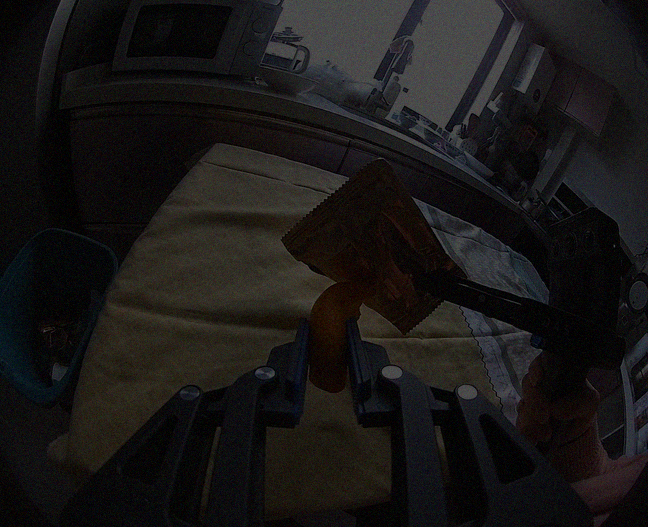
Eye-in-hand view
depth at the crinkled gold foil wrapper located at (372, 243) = 0.158 m.
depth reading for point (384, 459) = 0.127 m.
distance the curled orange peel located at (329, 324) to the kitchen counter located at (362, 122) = 0.605 m.
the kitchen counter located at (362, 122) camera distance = 0.568 m.
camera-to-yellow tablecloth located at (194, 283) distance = 0.171 m.
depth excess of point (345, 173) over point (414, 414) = 0.600 m.
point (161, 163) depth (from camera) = 0.443 m.
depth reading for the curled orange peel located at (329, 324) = 0.113 m.
